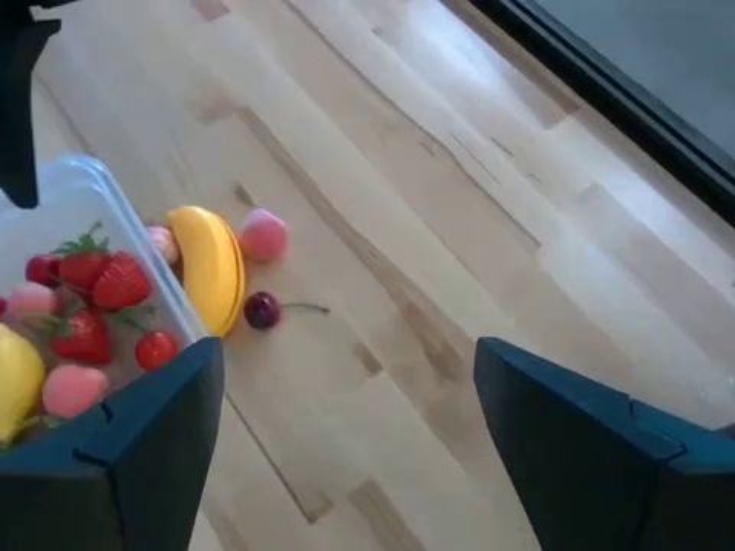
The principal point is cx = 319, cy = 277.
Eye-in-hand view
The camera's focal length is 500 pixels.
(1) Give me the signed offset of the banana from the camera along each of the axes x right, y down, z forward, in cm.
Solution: (-6.2, -0.5, 30.0)
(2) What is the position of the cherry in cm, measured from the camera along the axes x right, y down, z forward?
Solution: (-3.2, 2.2, 30.2)
